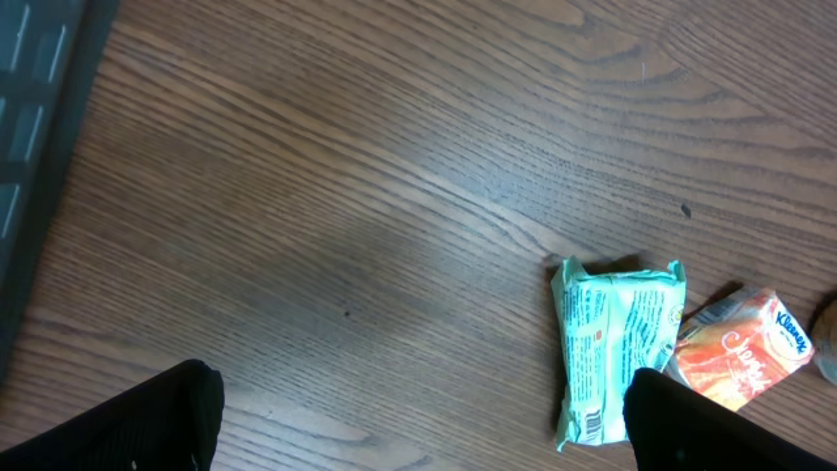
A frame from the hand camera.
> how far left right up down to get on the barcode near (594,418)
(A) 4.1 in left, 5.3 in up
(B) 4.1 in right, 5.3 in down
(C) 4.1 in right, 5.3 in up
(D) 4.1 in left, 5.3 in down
B
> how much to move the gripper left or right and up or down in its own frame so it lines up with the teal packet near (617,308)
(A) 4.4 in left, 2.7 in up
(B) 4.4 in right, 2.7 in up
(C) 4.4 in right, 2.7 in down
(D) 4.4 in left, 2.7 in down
C
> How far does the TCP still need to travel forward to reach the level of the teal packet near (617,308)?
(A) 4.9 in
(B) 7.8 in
A
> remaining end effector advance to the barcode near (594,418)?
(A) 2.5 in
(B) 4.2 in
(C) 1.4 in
B
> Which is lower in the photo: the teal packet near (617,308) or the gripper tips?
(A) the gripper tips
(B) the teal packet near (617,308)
A
